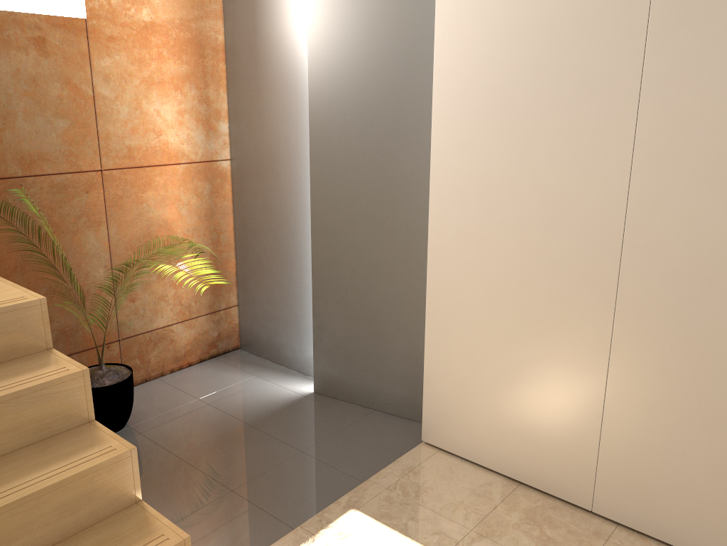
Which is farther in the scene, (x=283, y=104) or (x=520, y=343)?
(x=283, y=104)

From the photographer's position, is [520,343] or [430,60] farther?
[430,60]

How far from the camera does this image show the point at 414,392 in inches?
124

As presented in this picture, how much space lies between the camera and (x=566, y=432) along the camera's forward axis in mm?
2417

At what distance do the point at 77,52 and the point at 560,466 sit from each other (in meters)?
2.84

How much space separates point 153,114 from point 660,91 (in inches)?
97.6

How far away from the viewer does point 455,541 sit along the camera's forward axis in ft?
7.44

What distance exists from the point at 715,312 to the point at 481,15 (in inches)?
51.3

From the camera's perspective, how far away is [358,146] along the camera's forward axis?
299cm

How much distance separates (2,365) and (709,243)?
2.26 metres

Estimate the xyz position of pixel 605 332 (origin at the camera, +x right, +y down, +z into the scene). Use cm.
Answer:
(86, 21, 224)

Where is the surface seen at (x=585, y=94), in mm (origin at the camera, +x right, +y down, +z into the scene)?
(747, -601, 2119)

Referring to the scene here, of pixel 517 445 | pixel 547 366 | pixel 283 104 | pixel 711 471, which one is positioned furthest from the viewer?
pixel 283 104

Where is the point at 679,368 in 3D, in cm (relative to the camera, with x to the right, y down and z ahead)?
(105, 32, 210)

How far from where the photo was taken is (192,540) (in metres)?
2.31

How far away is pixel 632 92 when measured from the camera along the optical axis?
202cm

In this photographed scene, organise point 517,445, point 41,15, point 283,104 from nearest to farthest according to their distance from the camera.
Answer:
point 517,445 < point 41,15 < point 283,104

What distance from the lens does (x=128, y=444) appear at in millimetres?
1878

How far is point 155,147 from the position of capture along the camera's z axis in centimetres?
338

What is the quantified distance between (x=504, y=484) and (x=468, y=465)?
0.19m

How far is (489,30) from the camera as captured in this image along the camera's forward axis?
230 centimetres

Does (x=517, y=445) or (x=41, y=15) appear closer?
(x=517, y=445)

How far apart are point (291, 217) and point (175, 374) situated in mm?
1166
